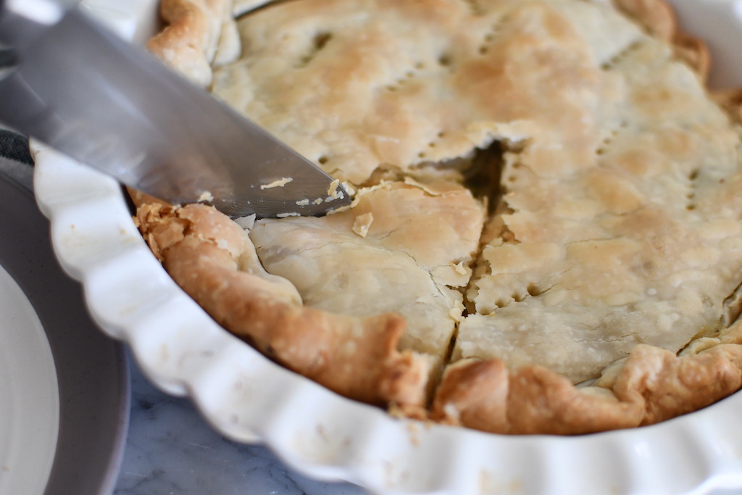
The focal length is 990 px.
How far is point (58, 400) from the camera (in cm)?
30.2
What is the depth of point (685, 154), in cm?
36.6
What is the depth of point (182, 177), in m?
0.30
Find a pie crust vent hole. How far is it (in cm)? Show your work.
Position in the image: (621, 56)
Edge pixels: (601, 68), (641, 41)
Apparent span = sqrt((641 - 601)^2 + (68 - 41)^2) = 48 px
True span ≈ 2.0 cm
Distance = focal length * true span / apparent span = 990 * 2.0 / 48 = 41.2 cm
